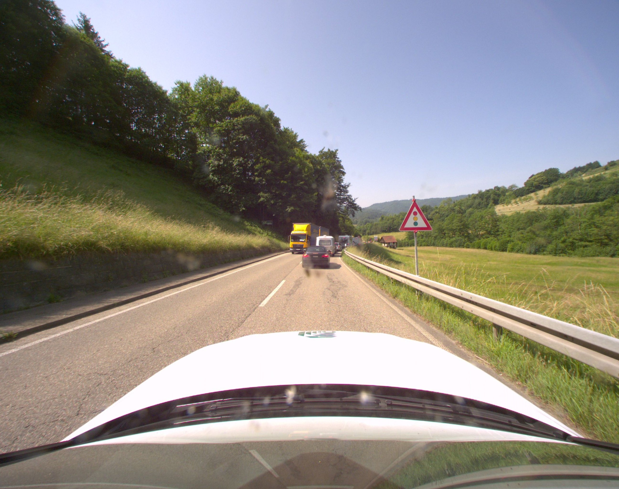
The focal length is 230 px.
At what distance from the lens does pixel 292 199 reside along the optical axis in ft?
133

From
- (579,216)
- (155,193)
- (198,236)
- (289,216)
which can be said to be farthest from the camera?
(579,216)

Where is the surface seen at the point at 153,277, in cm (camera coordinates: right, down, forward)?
(-650, 138, 938)

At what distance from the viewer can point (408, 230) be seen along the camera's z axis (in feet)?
18.5

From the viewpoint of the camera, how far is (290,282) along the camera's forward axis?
351 inches

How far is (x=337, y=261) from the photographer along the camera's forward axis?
61.0 ft

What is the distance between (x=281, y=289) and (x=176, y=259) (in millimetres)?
6671

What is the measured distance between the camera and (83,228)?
7.10 metres

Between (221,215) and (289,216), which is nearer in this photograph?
(221,215)

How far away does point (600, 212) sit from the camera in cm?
7258

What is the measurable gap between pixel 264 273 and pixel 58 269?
7028 mm

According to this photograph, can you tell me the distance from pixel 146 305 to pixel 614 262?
8874cm

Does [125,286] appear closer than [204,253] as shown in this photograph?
Yes

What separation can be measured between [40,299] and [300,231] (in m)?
25.0

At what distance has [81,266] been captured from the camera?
674 cm

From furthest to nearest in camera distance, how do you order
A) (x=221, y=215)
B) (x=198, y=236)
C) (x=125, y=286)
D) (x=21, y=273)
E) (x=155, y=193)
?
(x=221, y=215)
(x=155, y=193)
(x=198, y=236)
(x=125, y=286)
(x=21, y=273)

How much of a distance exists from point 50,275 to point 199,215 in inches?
921

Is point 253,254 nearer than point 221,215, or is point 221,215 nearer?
point 253,254

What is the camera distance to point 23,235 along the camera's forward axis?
5534 mm

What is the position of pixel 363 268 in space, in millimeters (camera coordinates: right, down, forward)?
(2410, 1234, 11333)

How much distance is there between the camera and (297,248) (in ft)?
96.7

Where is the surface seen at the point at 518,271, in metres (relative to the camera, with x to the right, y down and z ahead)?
(40.35, 5.45, 45.69)

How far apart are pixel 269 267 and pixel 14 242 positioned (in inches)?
411
